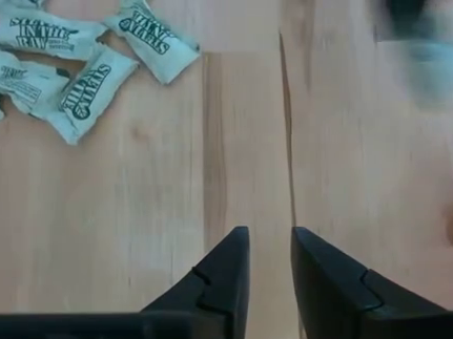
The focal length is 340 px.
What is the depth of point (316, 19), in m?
0.196
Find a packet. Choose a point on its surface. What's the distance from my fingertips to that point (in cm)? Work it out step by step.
Where the fingertips would meet: pixel (278, 246), depth ≈ 10.9 cm
Packet: pixel (166, 48), depth ≈ 17.7 cm
Forward = object depth - fingertip depth = 17.7 - 10.9 = 6.8 cm
Right of the fingertips ≈ -5.1 cm
Down from the fingertips ≈ -9.1 cm
Total distance = √(forward² + right² + down²) = √(6.8² + (-5.1)² + (-9.1)²) = 12.5 cm
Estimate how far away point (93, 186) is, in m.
0.169
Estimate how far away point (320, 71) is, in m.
0.188
